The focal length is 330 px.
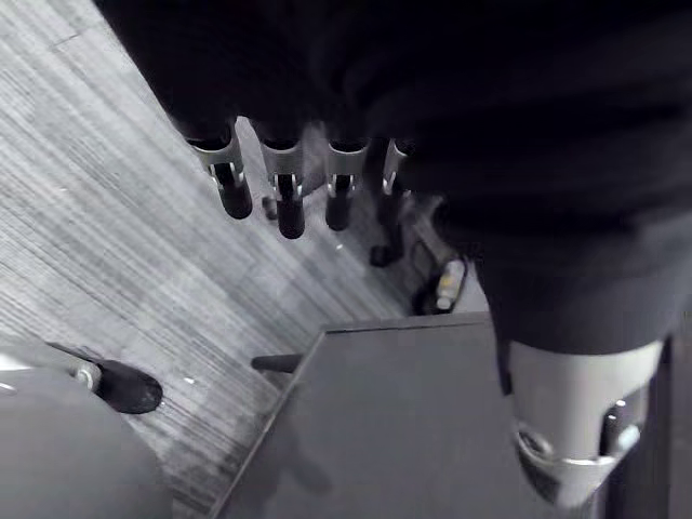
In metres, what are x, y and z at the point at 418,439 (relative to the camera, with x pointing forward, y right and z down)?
(0.265, 0.052, 0.138)

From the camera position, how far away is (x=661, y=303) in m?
0.046

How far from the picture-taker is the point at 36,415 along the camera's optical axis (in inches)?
6.07

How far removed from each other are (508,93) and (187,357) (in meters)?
0.649

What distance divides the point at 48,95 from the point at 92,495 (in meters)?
0.634

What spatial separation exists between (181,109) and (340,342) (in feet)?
1.208

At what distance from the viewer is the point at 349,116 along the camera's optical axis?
7.2cm

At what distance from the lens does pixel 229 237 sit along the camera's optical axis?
64.7cm

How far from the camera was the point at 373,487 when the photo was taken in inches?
10.38

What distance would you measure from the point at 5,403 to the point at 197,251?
483 mm

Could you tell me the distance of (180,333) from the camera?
577 mm

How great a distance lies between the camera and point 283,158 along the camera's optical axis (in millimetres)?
143

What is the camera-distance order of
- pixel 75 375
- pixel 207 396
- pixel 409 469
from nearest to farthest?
pixel 409 469 → pixel 75 375 → pixel 207 396

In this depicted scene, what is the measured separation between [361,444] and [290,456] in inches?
3.84

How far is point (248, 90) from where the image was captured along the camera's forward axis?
7.2 cm

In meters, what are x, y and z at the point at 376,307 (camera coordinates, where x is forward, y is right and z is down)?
(0.860, 0.059, 0.102)

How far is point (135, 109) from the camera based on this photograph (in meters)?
0.575

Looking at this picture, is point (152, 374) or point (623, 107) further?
point (152, 374)

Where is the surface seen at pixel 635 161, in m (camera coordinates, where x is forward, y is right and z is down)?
(0.039, 0.034, -0.013)

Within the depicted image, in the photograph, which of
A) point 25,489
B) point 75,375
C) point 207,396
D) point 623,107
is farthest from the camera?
point 207,396

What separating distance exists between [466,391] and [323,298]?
1.711 ft

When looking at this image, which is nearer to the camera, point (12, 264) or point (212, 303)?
point (12, 264)

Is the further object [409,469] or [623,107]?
[409,469]
